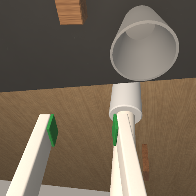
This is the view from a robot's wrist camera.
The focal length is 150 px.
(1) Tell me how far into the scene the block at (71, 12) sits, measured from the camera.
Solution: 22 centimeters
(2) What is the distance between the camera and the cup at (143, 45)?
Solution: 25 centimeters
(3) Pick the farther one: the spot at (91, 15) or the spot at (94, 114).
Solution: the spot at (94, 114)
